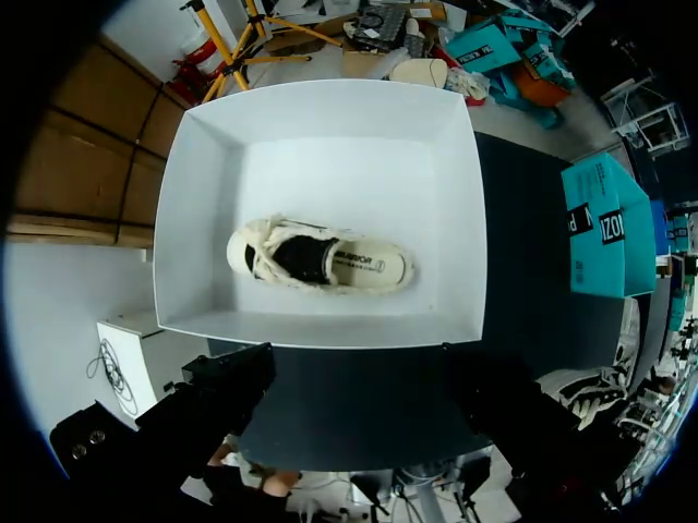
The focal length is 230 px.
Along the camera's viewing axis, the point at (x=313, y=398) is 13.6 inches out.
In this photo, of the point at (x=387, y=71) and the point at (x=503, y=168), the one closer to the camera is the point at (x=503, y=168).
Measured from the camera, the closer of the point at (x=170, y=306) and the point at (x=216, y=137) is the point at (x=170, y=306).
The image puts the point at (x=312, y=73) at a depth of 40.8 inches.
